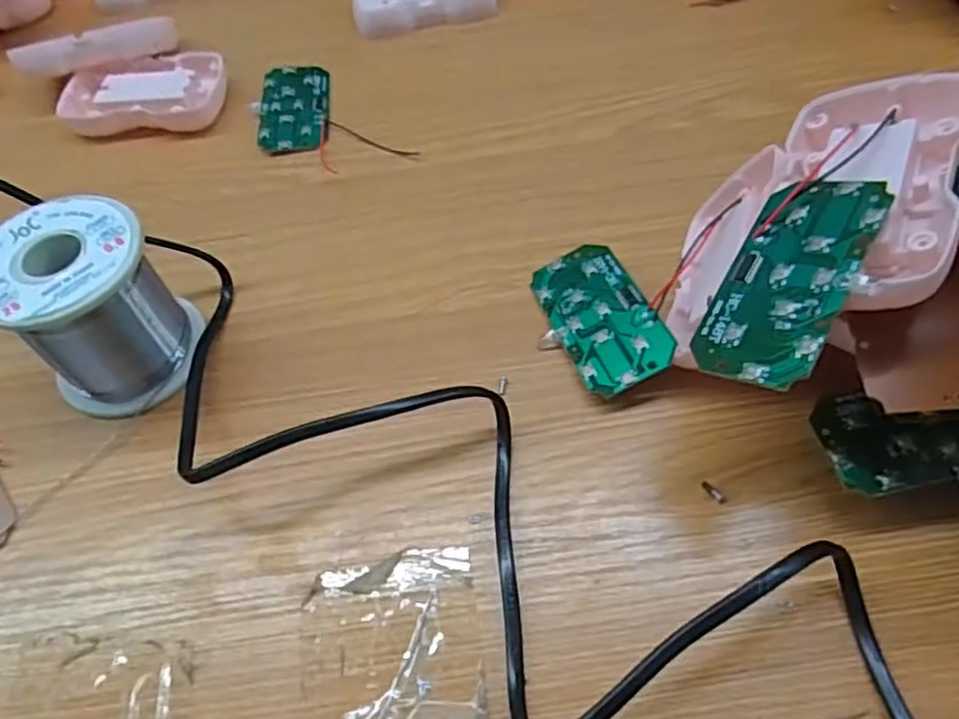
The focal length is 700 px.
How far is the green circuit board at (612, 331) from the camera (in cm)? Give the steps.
Opposite edges: (560, 257), (643, 381)
Real span ≈ 6.0 cm
Span in pixels = √((643 - 560)² + (381 - 257)²) = 149 px
Distance from the camera = focal length · real span / span in pixels = 700 · 6.0 / 149 = 28.2 cm
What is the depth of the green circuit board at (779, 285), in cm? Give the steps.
Opposite edges: (836, 180), (739, 381)
Real span ≈ 6.7 cm
Span in pixels = √((836 - 739)² + (381 - 180)²) = 223 px
Distance from the camera = focal length · real span / span in pixels = 700 · 6.7 / 223 = 21.0 cm
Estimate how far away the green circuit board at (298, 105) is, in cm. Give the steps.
Opposite edges: (293, 66), (293, 153)
Real span ≈ 4.9 cm
Span in pixels = 153 - 66 = 87 px
Distance from the camera = focal length · real span / span in pixels = 700 · 4.9 / 87 = 39.4 cm
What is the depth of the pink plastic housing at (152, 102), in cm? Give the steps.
Opposite edges: (59, 97), (227, 88)
Real span ≈ 9.6 cm
Span in pixels = √((227 - 59)² + (97 - 88)²) = 168 px
Distance from the camera = focal length · real span / span in pixels = 700 · 9.6 / 168 = 40.0 cm
